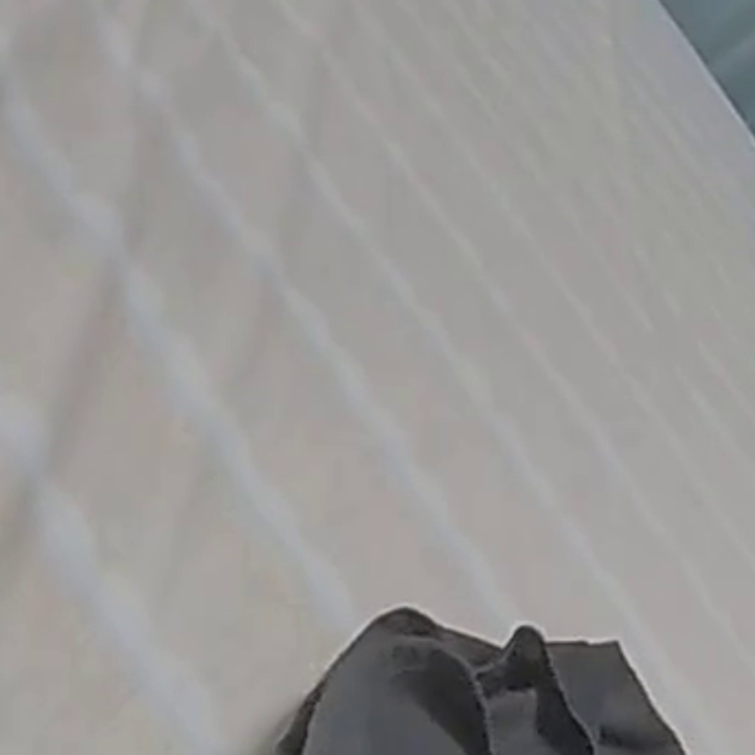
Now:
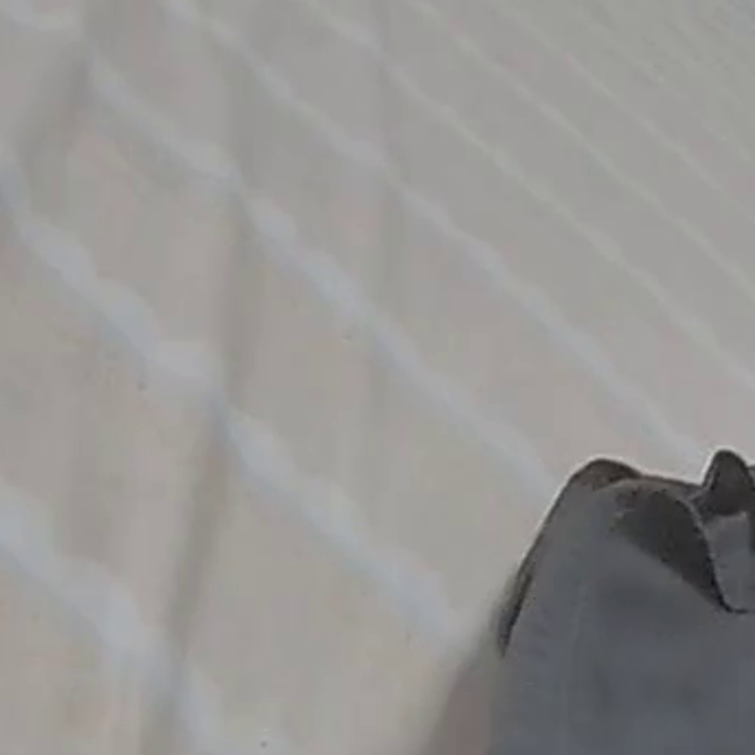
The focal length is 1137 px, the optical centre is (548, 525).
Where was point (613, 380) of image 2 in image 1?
[445, 524]
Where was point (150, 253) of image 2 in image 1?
[8, 300]
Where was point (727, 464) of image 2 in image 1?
[527, 639]
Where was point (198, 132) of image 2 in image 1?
[95, 185]
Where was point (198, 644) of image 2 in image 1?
out of view
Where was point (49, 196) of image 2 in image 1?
out of view
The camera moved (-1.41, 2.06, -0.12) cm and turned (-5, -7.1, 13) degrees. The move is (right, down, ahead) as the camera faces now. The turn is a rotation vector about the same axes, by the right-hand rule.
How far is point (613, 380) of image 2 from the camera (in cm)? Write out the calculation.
Same point in image 1: (445, 524)
Lens distortion: small
With the camera's turn undone = (445, 524) rotated by (5, 7.1, -13) degrees = (576, 433)
Parallax in y = 433 − 380 = 53 px
Pixels from centre = 433 − 525 = -92 px
Depth = (focal length × move down − pixels from centre × move ahead) ÷ parallax = (1137 × 2.06 − (-92) × (-0.12)) ÷ 53 = (2342.22 − 11.04) ÷ 53 = 2331.18 ÷ 53 = 44.0 cm
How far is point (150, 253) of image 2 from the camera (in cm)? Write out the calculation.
Same point in image 1: (8, 300)
Lens distortion: too large to triangulate
Depth ≈ 32.4 cm
